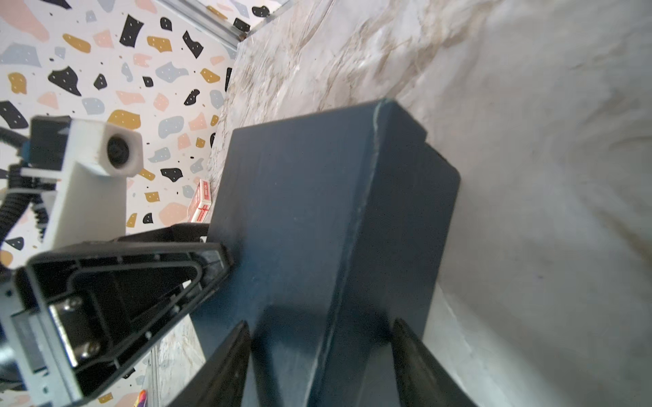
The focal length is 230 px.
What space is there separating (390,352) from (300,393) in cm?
4.1

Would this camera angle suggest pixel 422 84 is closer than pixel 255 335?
No

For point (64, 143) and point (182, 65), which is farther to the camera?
point (182, 65)

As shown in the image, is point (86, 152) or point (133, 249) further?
point (86, 152)

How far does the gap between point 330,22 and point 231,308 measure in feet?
0.86

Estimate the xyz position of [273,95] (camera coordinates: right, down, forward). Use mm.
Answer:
(-66, -134, 311)

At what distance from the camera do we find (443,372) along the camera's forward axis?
66 millimetres

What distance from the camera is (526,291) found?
9.2cm

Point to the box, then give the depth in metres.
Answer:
(300, 211), 0.091 metres

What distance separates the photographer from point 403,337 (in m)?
0.08

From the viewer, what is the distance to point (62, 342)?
0.319 ft

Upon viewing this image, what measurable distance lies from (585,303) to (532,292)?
1.4 cm

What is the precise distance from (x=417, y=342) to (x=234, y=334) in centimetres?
6.4

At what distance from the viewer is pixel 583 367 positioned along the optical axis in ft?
0.26

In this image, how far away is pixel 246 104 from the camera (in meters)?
0.39

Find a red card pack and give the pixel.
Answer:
[200, 200]

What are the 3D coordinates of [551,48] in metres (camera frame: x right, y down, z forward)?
(0.101, -0.063, 0.100)

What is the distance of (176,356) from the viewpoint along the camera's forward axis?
1.427 ft

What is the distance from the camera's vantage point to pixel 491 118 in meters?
0.11
